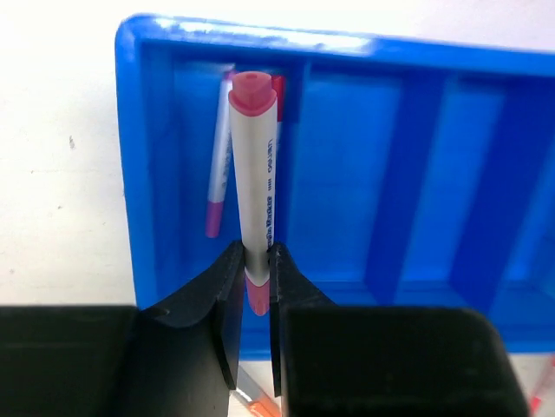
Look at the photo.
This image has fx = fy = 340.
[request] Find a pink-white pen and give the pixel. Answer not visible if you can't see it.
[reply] (253, 182)
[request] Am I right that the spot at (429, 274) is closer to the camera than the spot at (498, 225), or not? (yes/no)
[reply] No
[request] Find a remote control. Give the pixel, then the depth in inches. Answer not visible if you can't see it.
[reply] not visible
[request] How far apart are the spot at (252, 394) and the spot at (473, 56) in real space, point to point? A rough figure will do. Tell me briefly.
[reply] Estimated: 13 inches.
